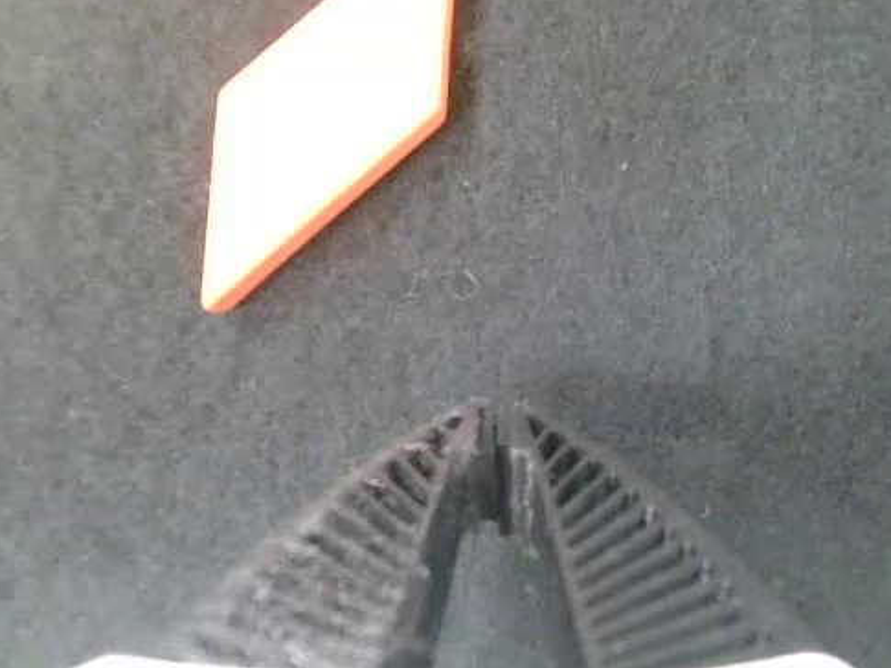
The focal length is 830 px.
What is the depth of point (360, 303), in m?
0.136
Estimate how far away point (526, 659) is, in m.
0.131
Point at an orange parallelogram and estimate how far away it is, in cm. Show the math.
Pixel: (333, 98)
Opposite edges: (274, 42), (387, 171)
Apparent span = √((387 - 274)² + (171 - 42)²) = 171 px
True span ≈ 2.8 cm
Depth = focal length × true span / apparent span = 830 × 2.8 / 171 = 13.6 cm
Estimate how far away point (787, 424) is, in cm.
13.5
